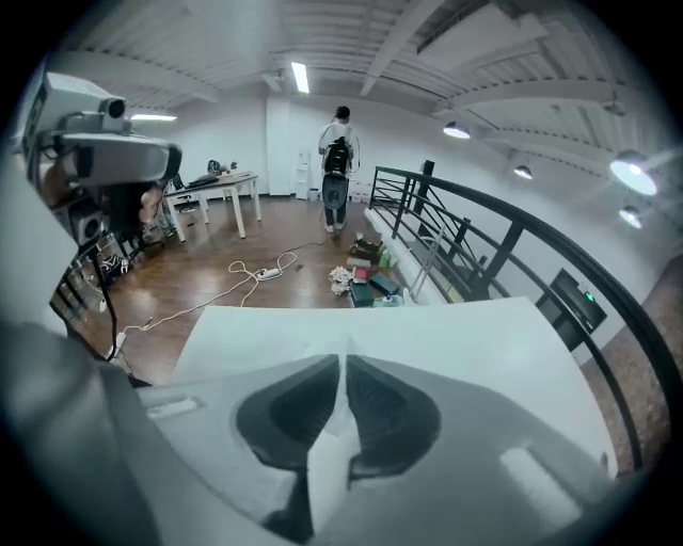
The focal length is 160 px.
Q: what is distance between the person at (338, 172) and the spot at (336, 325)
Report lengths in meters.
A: 2.110m
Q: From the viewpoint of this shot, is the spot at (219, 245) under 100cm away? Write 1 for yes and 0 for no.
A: 0
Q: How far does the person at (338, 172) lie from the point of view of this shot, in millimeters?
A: 1844mm
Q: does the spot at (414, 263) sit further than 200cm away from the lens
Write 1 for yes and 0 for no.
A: 0
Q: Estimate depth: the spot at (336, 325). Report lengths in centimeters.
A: 23.6cm
